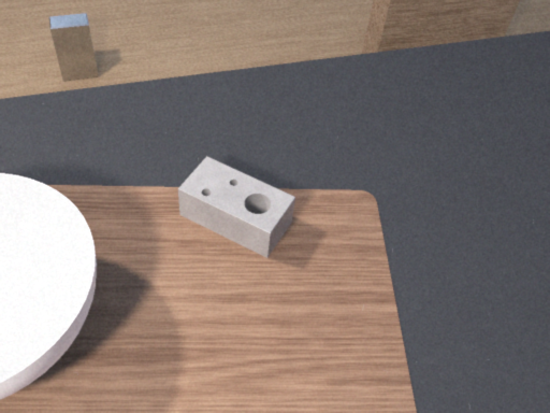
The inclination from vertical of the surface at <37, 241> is 41°.
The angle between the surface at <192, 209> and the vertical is 0°.
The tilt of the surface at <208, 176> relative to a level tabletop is 0°.
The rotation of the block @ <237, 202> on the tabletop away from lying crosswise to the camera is 28°.
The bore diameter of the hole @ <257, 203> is 2.5 cm.
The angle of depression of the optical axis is 51°.
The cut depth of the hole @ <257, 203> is 2.6 cm.
